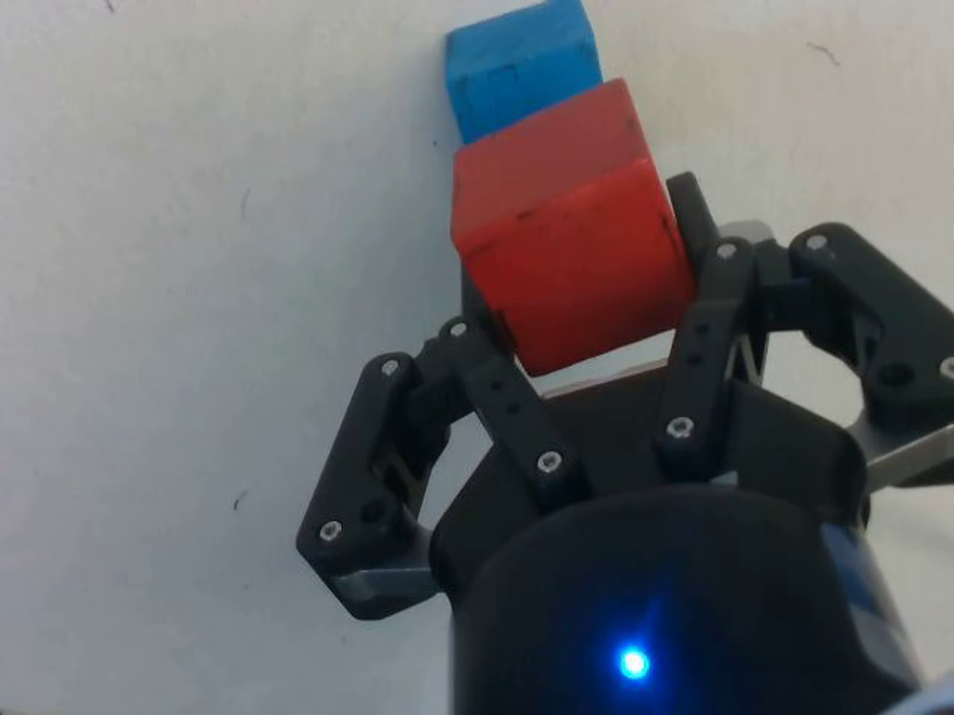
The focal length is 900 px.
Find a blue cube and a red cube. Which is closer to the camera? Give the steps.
Blue cube: at (517, 67), depth: about 28.5 cm
Red cube: at (571, 248), depth: about 19.1 cm
Depths: 19.1 < 28.5
Closer: red cube
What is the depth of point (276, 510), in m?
0.479
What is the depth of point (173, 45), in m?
0.332
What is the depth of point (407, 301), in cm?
39.9
